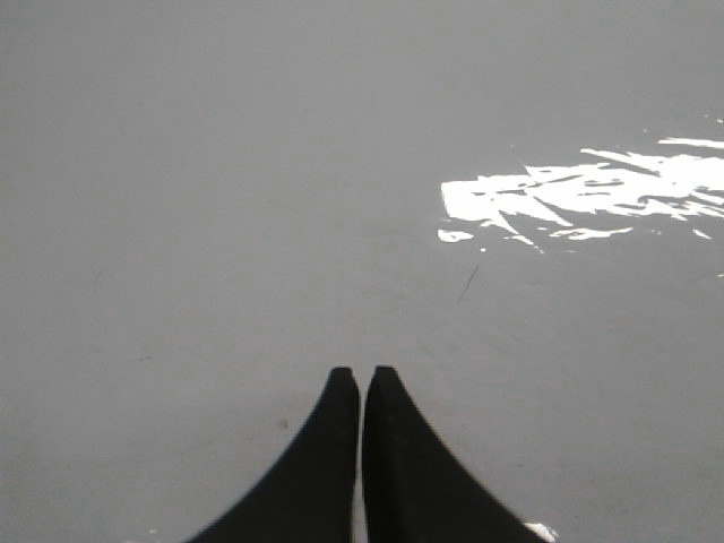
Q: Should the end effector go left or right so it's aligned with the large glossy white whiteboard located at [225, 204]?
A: left
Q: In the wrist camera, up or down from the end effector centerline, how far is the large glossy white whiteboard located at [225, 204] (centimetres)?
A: 0.5 cm up
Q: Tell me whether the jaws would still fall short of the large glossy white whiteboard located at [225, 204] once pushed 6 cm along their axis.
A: yes
